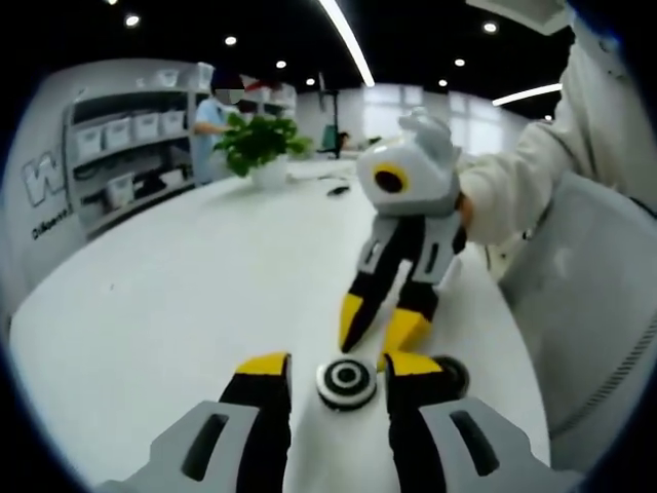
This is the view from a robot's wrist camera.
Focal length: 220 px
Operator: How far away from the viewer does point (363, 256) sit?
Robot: Around 7.8in.
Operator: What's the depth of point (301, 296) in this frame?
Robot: I'd say 9.4in.
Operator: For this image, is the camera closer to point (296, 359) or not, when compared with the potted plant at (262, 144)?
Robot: Yes
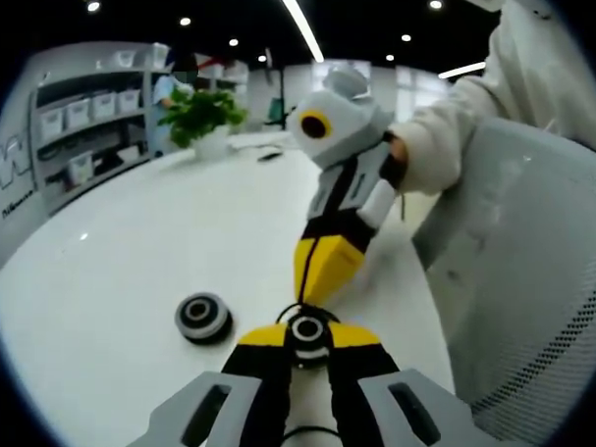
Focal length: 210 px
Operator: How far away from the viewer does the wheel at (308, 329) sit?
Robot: Around 4.7in.
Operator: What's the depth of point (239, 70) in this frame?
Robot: I'd say 140.9in.
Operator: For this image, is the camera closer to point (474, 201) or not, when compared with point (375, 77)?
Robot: Yes
